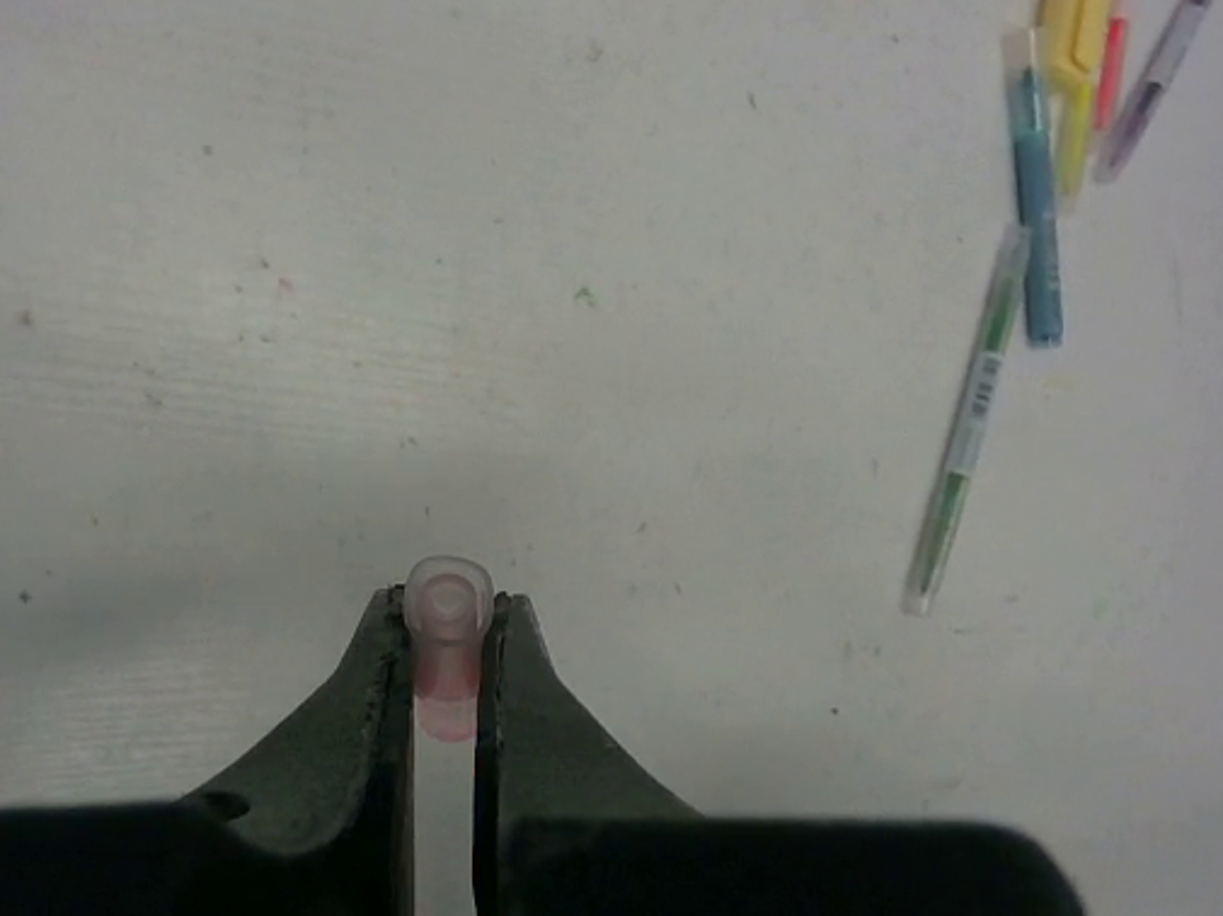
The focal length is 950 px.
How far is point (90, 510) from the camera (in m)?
0.205
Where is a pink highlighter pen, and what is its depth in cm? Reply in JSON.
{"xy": [1110, 54], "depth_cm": 37.9}
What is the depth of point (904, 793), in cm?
34.4
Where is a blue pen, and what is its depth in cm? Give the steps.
Pixel: (1025, 66)
Endpoints: (1022, 30), (1048, 344)
Span in pixels = √((1048 − 1022)² + (344 − 30)²) = 315 px
Actual span ≈ 12.1 cm
Distance from the camera = focal length × actual span / span in pixels = 950 × 12.1 / 315 = 36.5 cm
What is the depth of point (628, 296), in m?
0.273
